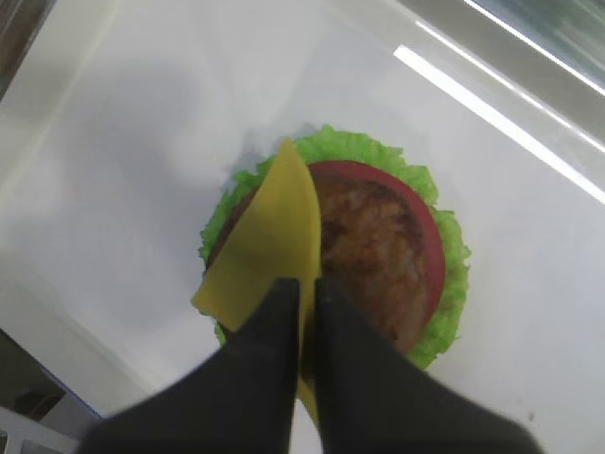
dist the brown patty @ column 374, row 241 to the spot at pixel column 461, row 133?
a) 7.2 centimeters b) 5.1 centimeters
a)
depth from camera for the brown patty @ column 374, row 241
a) 38.0 centimeters b) 18.4 centimeters
b)
Estimate the camera's range to the spot at pixel column 314, row 151.
a) 11.5 centimeters b) 20.4 centimeters
b)
Tell me the distance between the camera and the spot at pixel column 570, row 213.
a) 20.9 centimeters b) 34.0 centimeters c) 90.5 centimeters d) 55.5 centimeters
a)
how far away is the spot at pixel column 545, row 133 from the camera in this shot
a) 82.0 centimeters b) 20.8 centimeters c) 163.1 centimeters d) 41.3 centimeters
b)
What's the depth to the spot at pixel column 60, row 255?
a) 56.8 centimeters b) 122.3 centimeters c) 26.4 centimeters d) 263.5 centimeters
c)
Between the spot at pixel column 40, row 53 and the spot at pixel column 570, row 213, what's the distance?
a) 6.7 centimeters b) 13.0 centimeters c) 25.6 centimeters d) 50.1 centimeters
c)
